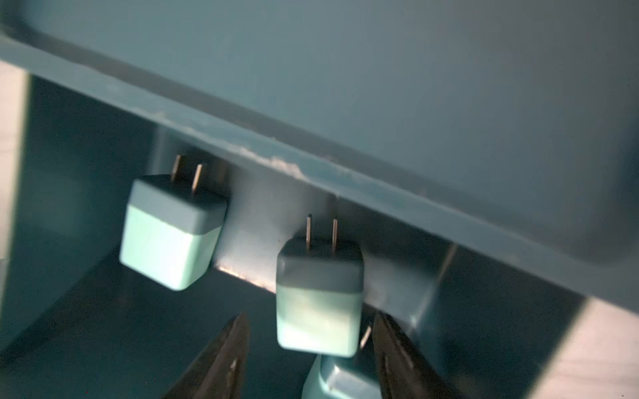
(1) Where do I need to move, side to side and up and down, to be pointing at the teal plug at <318, 297>? In centimetres, please.
Solution: right: 0.2 cm; up: 0.8 cm
(2) how much further forward from the jaw tips to the teal plug at <318, 297>
In centimetres, please.
Solution: approx. 0.8 cm
